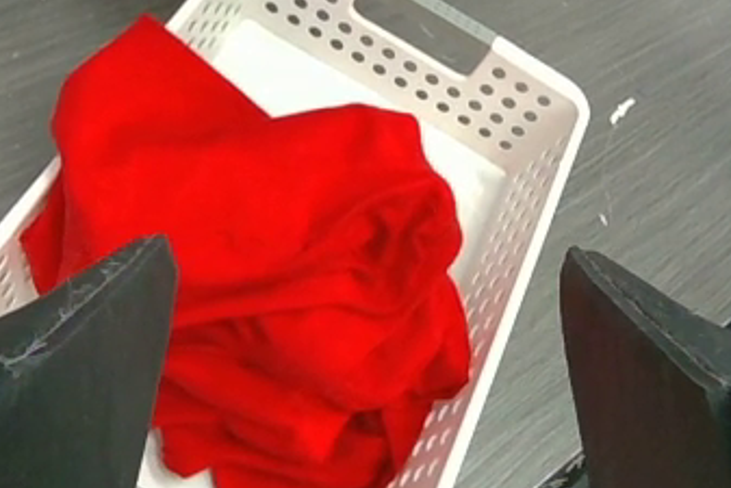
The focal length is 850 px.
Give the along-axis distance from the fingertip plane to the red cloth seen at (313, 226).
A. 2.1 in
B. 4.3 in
B
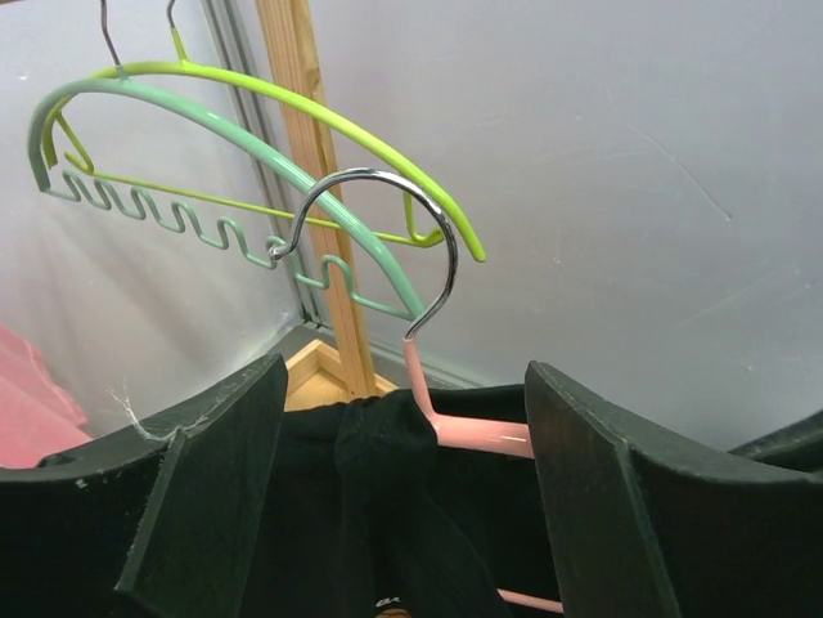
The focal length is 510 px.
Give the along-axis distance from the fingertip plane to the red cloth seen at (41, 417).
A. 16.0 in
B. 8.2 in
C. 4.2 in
C
